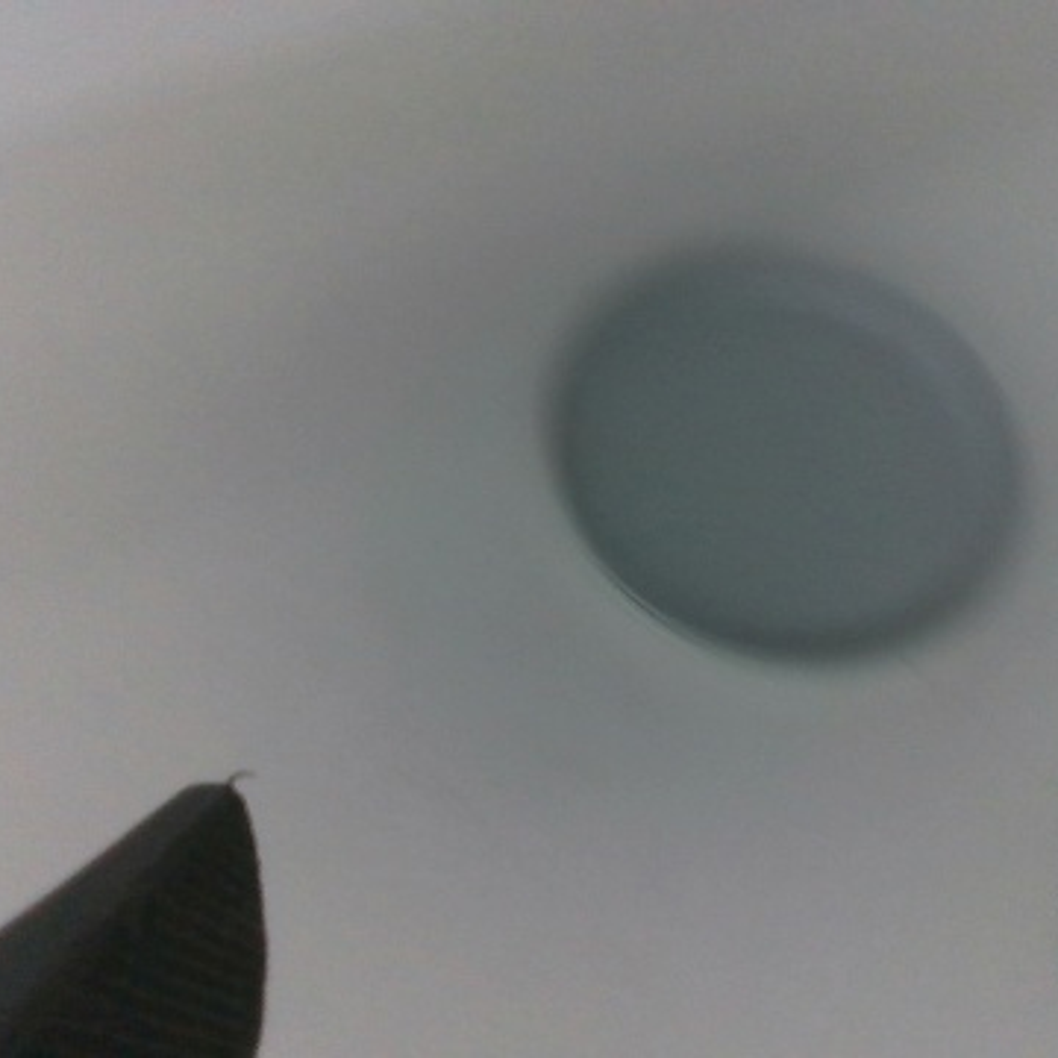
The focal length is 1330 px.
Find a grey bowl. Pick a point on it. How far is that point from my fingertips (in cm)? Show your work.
Where the fingertips would meet: pixel (679, 855), depth ≈ 11.9 cm
Grey bowl: pixel (786, 445), depth ≈ 52.9 cm
Ahead = object depth - fingertip depth = 52.9 - 11.9 = 41.0 cm
Right of the fingertips ≈ 5.5 cm
Down from the fingertips ≈ -6.5 cm
Total distance = sqrt(ahead^2 + right^2 + down^2) = sqrt(41.0^2 + 5.5^2 + (-6.5)^2) = 41.9 cm
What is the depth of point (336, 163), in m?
0.604
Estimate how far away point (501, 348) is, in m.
0.551
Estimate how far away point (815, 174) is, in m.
0.617
